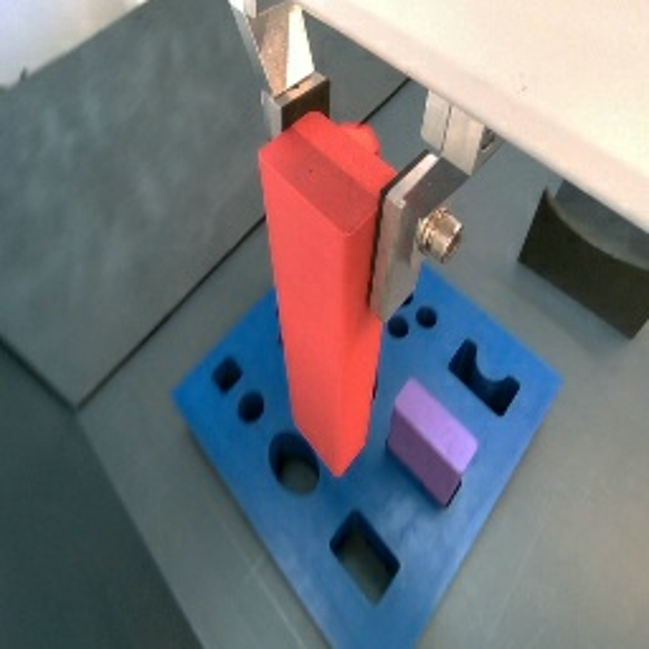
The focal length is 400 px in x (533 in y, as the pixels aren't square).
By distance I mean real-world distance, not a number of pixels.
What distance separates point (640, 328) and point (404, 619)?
0.307m

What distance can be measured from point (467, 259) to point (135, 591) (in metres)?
0.389

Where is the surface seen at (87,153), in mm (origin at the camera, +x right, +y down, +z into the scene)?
(-225, -128, 386)

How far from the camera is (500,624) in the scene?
28.8 centimetres

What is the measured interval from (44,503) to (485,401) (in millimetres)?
345

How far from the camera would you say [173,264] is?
1.415 ft

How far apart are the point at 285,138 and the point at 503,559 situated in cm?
29.5

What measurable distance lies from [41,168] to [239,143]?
0.199 meters

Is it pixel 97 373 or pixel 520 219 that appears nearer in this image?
pixel 97 373

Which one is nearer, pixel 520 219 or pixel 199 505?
pixel 199 505

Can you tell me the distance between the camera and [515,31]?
0.064 meters

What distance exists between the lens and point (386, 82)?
0.563 m

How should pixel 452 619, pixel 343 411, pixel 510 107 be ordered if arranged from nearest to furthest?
pixel 510 107, pixel 343 411, pixel 452 619

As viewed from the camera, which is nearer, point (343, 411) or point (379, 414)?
point (343, 411)

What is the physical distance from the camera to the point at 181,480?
354 millimetres

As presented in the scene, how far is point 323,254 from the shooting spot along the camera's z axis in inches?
5.15

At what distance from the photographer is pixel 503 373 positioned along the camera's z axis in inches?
12.60

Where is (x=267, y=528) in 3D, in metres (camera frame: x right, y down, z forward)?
(-0.035, 0.108, 0.283)

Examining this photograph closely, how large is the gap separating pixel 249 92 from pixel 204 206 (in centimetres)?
11.8

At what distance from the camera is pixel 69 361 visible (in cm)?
38.5

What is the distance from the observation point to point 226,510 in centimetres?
33.9

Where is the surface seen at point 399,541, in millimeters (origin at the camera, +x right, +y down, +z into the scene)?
(57, 110, 272)

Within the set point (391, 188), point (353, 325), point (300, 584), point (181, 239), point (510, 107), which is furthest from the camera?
point (181, 239)
